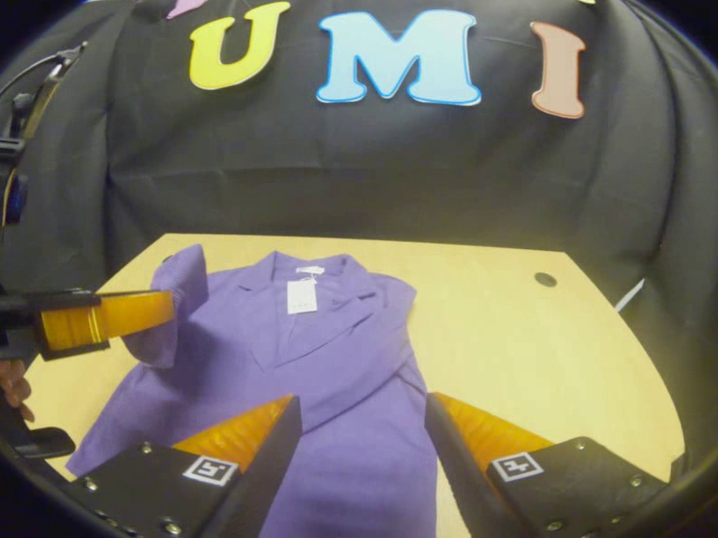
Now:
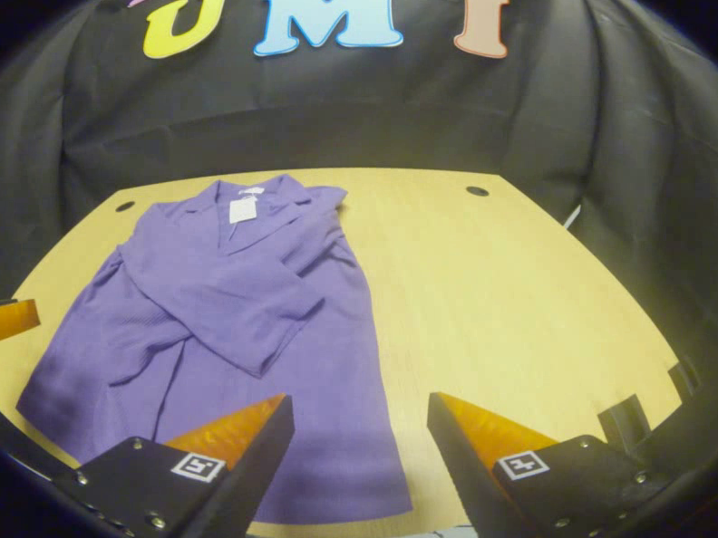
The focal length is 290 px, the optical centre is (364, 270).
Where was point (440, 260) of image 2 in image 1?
[506, 381]
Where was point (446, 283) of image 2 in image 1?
[508, 411]
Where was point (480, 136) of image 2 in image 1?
[553, 210]
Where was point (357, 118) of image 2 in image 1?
[428, 186]
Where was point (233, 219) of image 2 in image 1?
[292, 308]
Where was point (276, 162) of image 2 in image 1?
[339, 227]
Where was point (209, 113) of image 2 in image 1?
[267, 164]
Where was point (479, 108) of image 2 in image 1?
[555, 179]
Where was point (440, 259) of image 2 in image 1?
[506, 379]
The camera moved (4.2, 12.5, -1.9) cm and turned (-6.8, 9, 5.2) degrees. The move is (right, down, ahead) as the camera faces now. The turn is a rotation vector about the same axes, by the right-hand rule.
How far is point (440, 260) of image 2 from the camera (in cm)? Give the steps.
Same point in image 1: (506, 381)
Lens distortion: too large to triangulate
Depth: about 38.9 cm
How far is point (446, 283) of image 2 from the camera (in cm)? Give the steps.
Same point in image 1: (508, 411)
Lens distortion: too large to triangulate
Depth: about 35.0 cm
